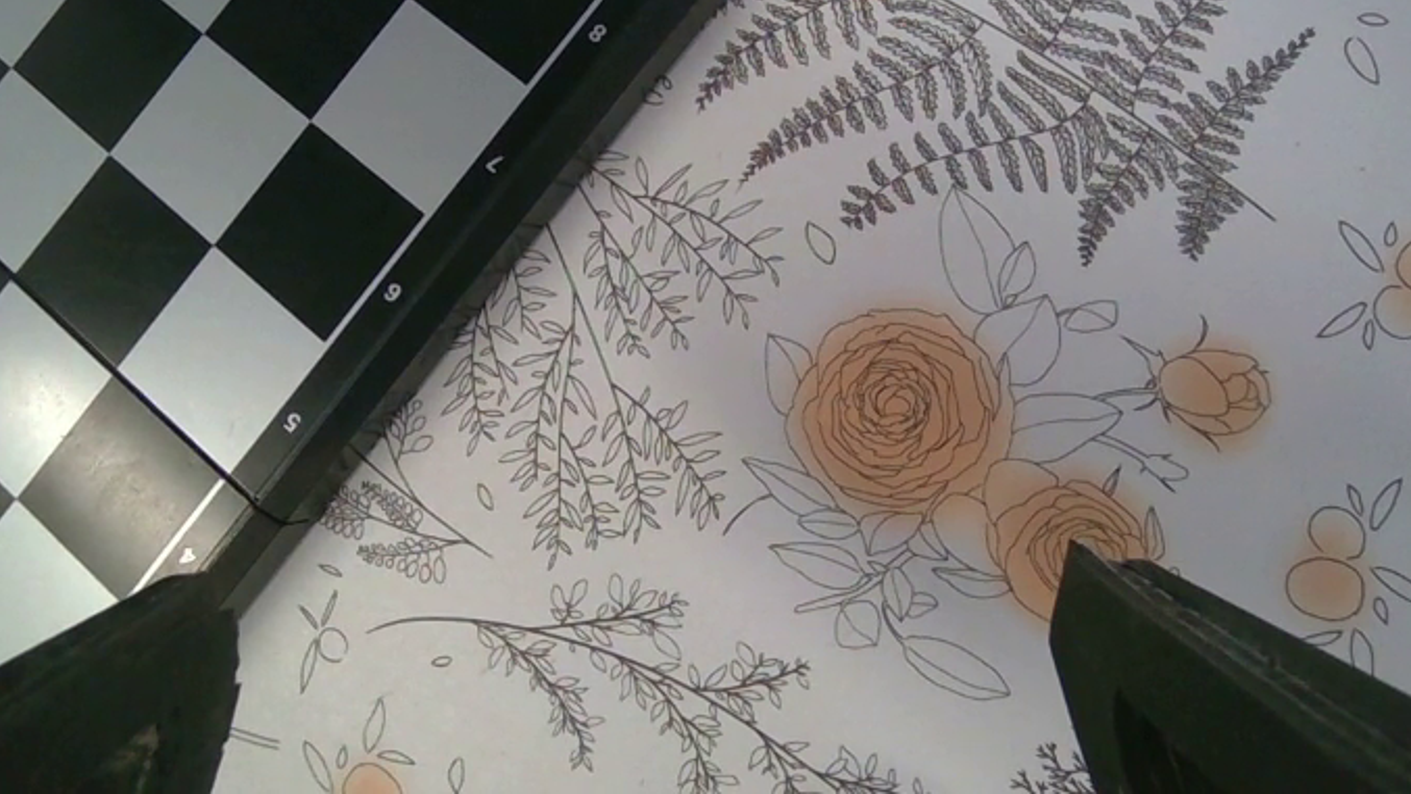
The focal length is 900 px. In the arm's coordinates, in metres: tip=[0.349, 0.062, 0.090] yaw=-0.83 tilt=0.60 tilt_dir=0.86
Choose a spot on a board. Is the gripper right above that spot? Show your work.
Board: pixel (207, 48)
Going straight down, the gripper lands at: (704, 538)
Gap right in the image ≈ -0.099 m
Gap up in the image ≈ 0.099 m
Image right, in the arm's axes = (cos(yaw), sin(yaw)) = (cos(-0.83), sin(-0.83)) = (0.675, -0.738)
Image up, in the arm's axes = (-sin(yaw), cos(yaw)) = (0.738, 0.675)
Move = gap right * image right + gap up * image up = -0.099 * (0.675, -0.738) + 0.099 * (0.738, 0.675) = (0.006, 0.140) m
Target = tip + move = (0.349, 0.062) + (0.006, 0.140) = (0.355, 0.202) m
Length of the move = sqrt(0.006^2 + 0.140^2) = 0.140 m
Lined up (within 0.02 m)? 0.140 >= 0.02, so no
